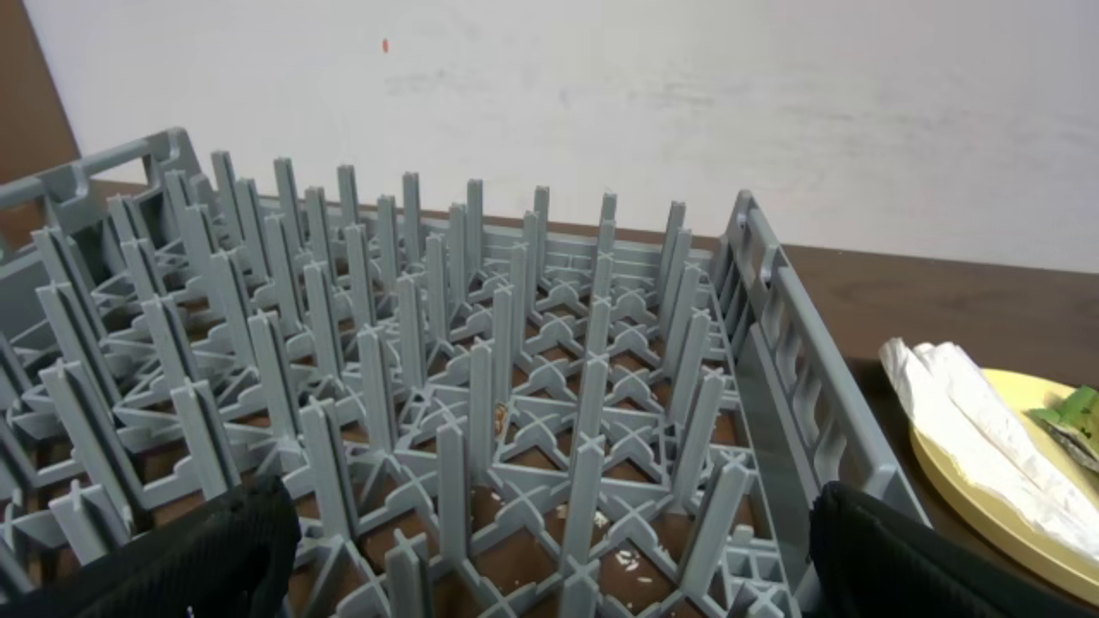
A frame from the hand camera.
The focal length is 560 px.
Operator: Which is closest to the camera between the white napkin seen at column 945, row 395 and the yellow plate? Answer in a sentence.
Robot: Between the yellow plate and the white napkin seen at column 945, row 395, the nearer to the camera turns out to be the yellow plate.
